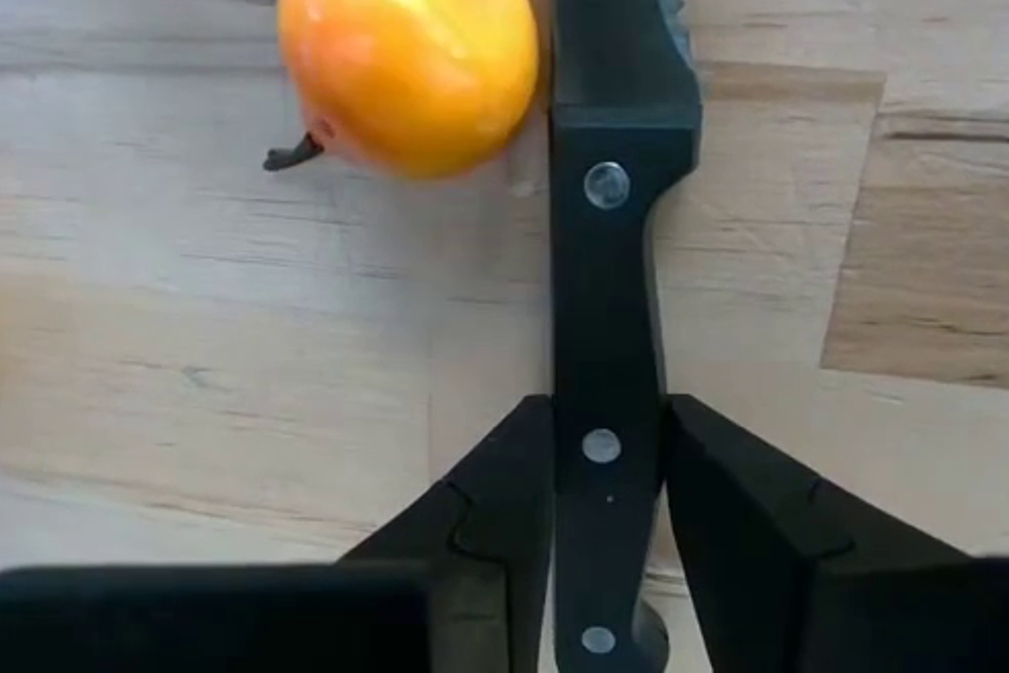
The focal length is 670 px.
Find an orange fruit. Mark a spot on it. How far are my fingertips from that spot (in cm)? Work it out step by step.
Where the fingertips would meet: pixel (619, 416), depth ≈ 10.9 cm
Orange fruit: pixel (407, 25), depth ≈ 6.7 cm
Forward = object depth - fingertip depth = 6.7 - 10.9 = -4.2 cm
Right of the fingertips ≈ -2.6 cm
Down from the fingertips ≈ -4.7 cm
Distance = sqrt(forward^2 + right^2 + down^2) = sqrt((-4.2)^2 + (-2.6)^2 + (-4.7)^2) = 6.8 cm
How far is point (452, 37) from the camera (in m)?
0.069
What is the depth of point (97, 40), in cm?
10.0
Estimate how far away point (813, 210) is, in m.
0.093
